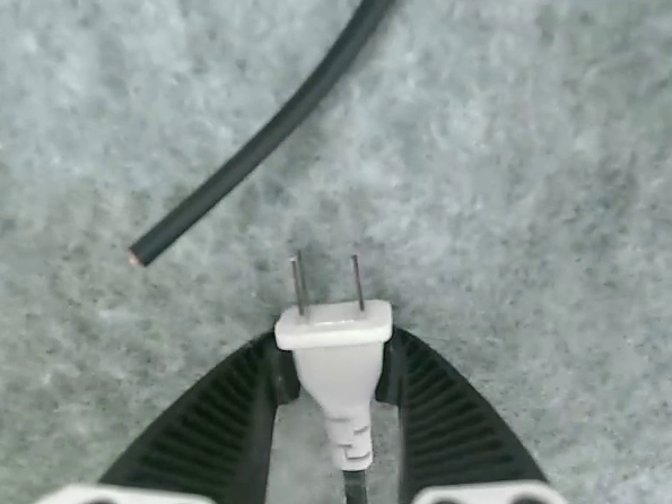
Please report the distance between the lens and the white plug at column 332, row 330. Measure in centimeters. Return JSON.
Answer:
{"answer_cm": 10.6}
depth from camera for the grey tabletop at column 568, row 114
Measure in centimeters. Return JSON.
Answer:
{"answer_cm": 10.3}
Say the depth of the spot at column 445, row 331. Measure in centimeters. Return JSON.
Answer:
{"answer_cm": 12.3}
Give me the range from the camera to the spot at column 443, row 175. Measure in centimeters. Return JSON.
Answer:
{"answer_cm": 10.7}
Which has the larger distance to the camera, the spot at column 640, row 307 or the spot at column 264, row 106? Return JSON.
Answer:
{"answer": "spot at column 640, row 307"}
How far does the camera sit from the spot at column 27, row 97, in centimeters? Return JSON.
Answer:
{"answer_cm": 9.4}
